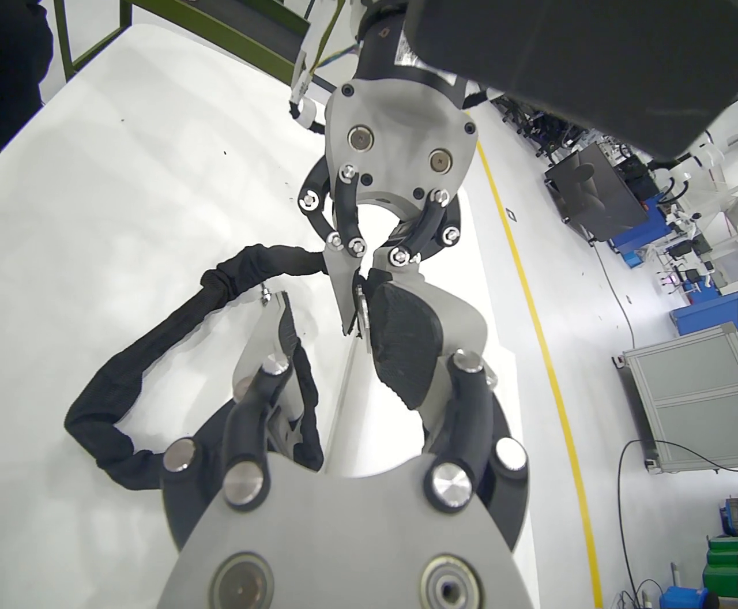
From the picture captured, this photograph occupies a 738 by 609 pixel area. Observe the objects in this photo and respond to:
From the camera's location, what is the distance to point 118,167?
241 millimetres

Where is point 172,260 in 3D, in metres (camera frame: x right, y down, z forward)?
(-0.164, -0.031, 0.239)

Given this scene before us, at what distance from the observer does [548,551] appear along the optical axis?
3.736 ft

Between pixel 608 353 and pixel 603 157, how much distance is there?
6.588 ft

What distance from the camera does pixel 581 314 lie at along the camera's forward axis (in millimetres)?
2323

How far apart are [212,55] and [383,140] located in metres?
0.390

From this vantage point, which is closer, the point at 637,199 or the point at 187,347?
the point at 187,347

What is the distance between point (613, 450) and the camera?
1.802m

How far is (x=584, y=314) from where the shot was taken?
2.365 metres

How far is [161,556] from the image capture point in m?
0.168

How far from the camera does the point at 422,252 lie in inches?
6.14

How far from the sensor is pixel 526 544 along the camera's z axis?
291 mm

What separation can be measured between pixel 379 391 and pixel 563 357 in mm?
2150

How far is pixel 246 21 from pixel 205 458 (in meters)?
0.923

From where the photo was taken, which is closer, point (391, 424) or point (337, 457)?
point (337, 457)

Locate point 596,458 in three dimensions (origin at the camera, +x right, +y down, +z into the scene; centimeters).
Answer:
(150.1, 102.6, 163.8)

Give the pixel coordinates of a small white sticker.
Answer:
(405, 53)

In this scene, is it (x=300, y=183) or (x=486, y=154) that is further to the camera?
(x=486, y=154)
